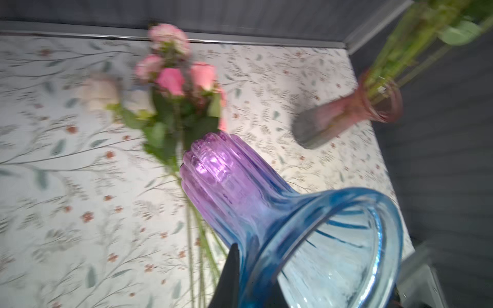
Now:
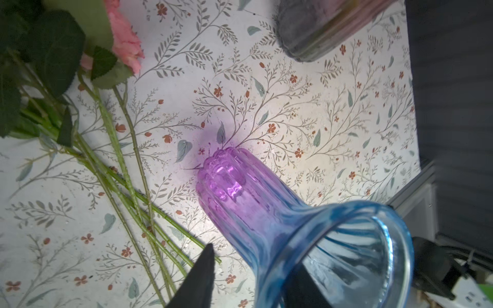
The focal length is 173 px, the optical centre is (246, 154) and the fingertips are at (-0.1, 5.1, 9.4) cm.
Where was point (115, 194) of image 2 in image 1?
[190, 208]
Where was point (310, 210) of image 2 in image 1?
[307, 196]
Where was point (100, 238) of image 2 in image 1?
[170, 237]
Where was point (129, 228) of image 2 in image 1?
[190, 235]
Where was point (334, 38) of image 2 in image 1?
[324, 138]
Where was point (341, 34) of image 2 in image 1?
[327, 136]
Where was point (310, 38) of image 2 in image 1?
[311, 136]
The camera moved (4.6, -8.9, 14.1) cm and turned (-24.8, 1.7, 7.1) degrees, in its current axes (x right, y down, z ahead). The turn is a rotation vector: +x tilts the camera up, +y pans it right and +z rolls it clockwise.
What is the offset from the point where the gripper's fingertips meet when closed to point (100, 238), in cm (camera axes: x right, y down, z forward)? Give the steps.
Same point in image 1: (170, 237)
Lens distortion: small
With the camera's turn undone = (170, 237) rotated by (24.8, -1.7, -7.1) degrees = (178, 165)
Shift in x = 178 − 100 = 78 px
Pixels from centre = 178 − 246 = -68 px
Depth = (focal length × move right − pixels from centre × move ahead) ÷ shift = (173 × 4.6 − (-68) × 14.1) ÷ 78 = (795.8 − (-958.8)) ÷ 78 = 1754.6 ÷ 78 = 22.5 cm
Right of the camera ≈ -19.1 cm
Down from the camera ≈ 10.3 cm
From the fingertips = (right, down, depth) − fingertips = (-19.1, 10.3, 22.5) − (-0.1, 5.1, 9.4) = (-19.0, 5.2, 13.1) cm
Between the fingers? no
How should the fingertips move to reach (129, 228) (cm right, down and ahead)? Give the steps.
Same point in image 1: (190, 235)
Lens distortion: small
With the camera's turn undone = (190, 235) rotated by (24.8, -1.7, -7.1) degrees = (195, 161)
Shift in y = 161 − 228 = -67 px
Pixels from centre = 161 − 154 = 7 px
Depth = (focal length × move down − pixels from centre × move ahead) ÷ shift = (173 × (-8.9) − 7 × 14.1) ÷ (-67) = (-1539.7 − 98.7) ÷ (-67) = -1638.4 ÷ (-67) = 24.5 cm
Right of the camera ≈ -16.7 cm
Down from the camera ≈ 9.8 cm
From the fingertips = (right, down, depth) − fingertips = (-16.7, 9.8, 24.5) − (-0.1, 5.1, 9.4) = (-16.6, 4.7, 15.1) cm
Between the fingers? no
